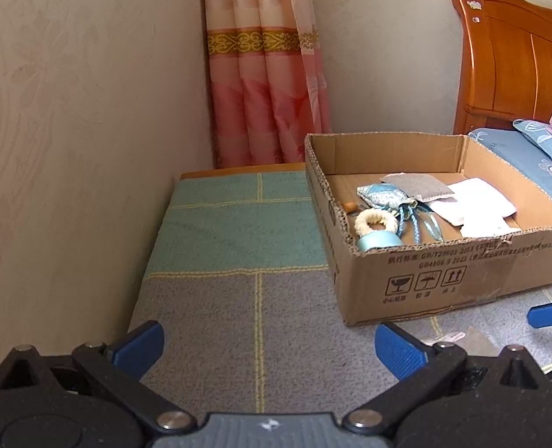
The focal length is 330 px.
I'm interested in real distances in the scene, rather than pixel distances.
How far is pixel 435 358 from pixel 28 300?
205 millimetres

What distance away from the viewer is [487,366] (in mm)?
75

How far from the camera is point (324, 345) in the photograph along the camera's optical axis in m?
0.233

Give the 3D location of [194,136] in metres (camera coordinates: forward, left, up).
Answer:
(0.624, 0.162, 0.176)

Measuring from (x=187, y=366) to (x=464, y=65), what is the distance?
4.312ft

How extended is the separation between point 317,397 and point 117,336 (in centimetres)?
17.8

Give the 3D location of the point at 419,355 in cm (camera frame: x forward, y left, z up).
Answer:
(9.3, -4.8, -4.2)

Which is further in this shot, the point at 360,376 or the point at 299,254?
the point at 299,254

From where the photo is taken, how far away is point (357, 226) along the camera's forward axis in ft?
1.006

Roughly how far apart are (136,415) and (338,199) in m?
0.342

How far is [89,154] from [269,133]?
638mm

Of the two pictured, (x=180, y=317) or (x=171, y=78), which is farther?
(x=171, y=78)

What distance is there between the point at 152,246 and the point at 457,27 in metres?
1.386

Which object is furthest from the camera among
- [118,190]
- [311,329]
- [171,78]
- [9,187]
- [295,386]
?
[171,78]

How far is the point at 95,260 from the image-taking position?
23.5cm

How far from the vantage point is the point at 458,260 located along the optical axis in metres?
0.212

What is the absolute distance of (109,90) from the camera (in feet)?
0.861

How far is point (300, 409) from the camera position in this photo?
19.1 centimetres

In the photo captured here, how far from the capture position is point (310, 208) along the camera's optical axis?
390mm

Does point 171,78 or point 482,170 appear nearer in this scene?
point 482,170

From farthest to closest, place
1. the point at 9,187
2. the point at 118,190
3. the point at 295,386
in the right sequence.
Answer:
the point at 118,190 > the point at 295,386 > the point at 9,187

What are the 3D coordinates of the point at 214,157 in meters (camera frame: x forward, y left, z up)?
(0.864, 0.165, 0.182)

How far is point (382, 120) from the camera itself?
4.066 ft
